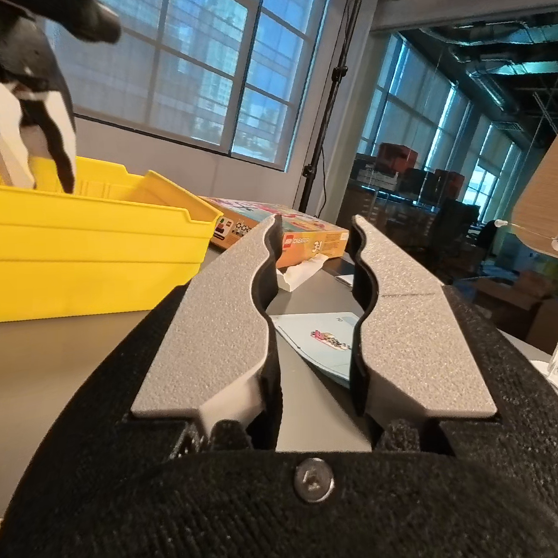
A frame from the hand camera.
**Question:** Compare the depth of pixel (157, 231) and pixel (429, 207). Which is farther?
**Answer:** pixel (429, 207)

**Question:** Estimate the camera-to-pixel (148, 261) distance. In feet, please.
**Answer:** approx. 1.0 ft

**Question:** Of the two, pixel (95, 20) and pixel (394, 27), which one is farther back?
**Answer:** pixel (394, 27)

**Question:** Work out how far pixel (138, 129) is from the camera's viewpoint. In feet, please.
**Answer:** approx. 9.1 ft

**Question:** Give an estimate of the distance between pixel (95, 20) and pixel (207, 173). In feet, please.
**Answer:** approx. 10.3 ft

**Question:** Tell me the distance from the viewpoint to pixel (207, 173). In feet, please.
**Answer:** approx. 10.6 ft

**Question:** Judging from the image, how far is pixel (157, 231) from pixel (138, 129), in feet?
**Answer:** approx. 9.6 ft

